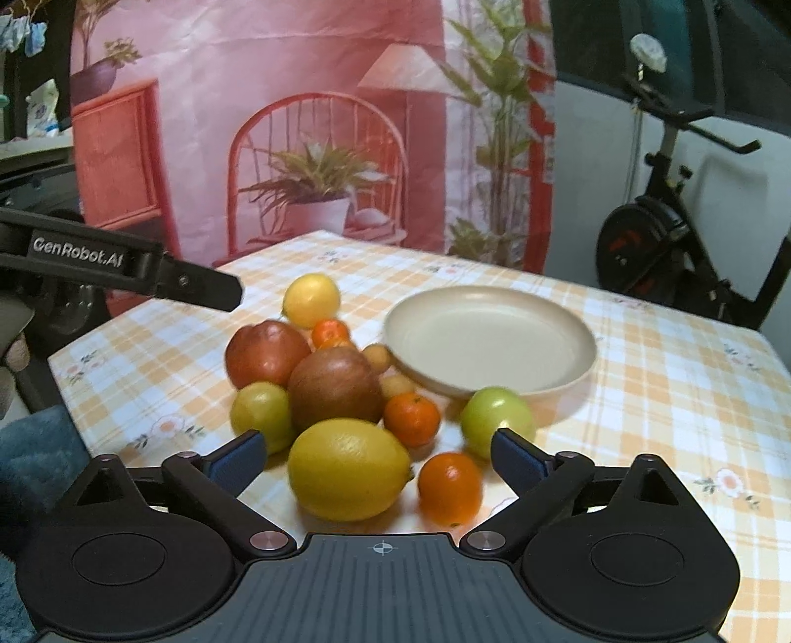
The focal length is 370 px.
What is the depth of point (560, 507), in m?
0.066
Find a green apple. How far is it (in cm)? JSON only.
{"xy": [495, 407], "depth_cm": 20.9}
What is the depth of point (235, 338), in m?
0.265
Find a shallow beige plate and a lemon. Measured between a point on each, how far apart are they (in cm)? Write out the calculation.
Shallow beige plate: at (462, 340), depth ~ 34.6 cm
Lemon: at (350, 470), depth ~ 16.9 cm
Difference across the image ~ 11.4 cm
Depth difference = 34.6 - 16.9 = 17.7 cm
Straight-line distance = sqrt(difference across the image**2 + depth difference**2) = sqrt(11.4**2 + 17.7**2) = 21.1 cm
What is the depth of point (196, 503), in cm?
6.7
